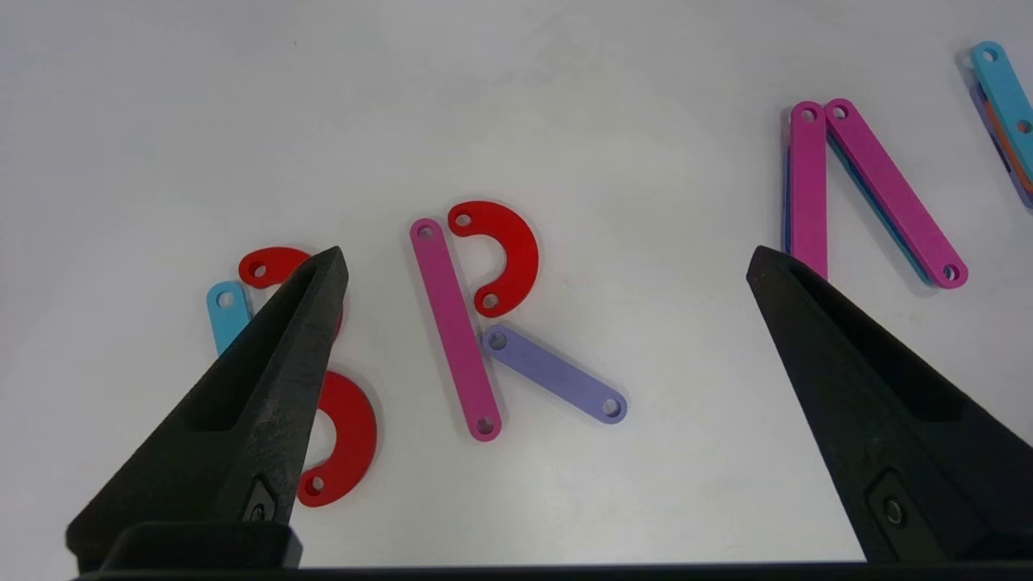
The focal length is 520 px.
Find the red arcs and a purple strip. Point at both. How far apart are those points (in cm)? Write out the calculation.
Red arcs: pixel (521, 253), depth ≈ 29.9 cm
Purple strip: pixel (557, 376), depth ≈ 28.5 cm
Offset in the image plane ≈ 7.0 cm
Depth offset = 29.9 - 28.5 = 1.4 cm
Distance = sqrt(offset in the image plane^2 + depth offset^2) = sqrt(7.0^2 + 1.4^2) = 7.1 cm
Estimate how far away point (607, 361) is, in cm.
29.2
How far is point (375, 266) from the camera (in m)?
0.302
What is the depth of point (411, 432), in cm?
28.2
